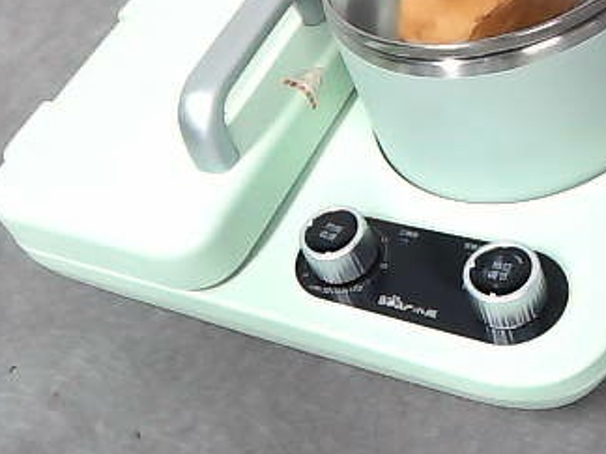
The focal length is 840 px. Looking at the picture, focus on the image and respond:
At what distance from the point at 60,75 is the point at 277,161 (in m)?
0.33

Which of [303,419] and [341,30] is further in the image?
[303,419]

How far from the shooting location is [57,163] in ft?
1.59

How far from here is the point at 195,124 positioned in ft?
1.36

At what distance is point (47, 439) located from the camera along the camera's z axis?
1.547 feet

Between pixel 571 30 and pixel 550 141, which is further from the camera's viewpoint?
pixel 550 141

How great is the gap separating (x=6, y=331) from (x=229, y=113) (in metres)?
0.22

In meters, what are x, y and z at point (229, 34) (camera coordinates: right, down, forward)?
(-0.036, -0.095, 0.436)

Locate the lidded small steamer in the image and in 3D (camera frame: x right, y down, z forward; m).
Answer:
[528, 103], at (0.093, -0.051, 0.347)

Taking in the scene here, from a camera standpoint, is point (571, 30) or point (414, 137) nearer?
point (571, 30)

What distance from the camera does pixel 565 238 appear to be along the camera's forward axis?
0.37 m

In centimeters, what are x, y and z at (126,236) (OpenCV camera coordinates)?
(-8.8, 0.5, 43.1)

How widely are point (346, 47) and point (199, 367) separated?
0.644 feet

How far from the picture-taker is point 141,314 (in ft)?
1.67

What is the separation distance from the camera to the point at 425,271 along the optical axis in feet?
1.26

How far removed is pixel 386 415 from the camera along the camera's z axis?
0.41m

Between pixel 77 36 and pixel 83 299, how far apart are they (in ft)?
0.96

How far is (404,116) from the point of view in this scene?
382 millimetres
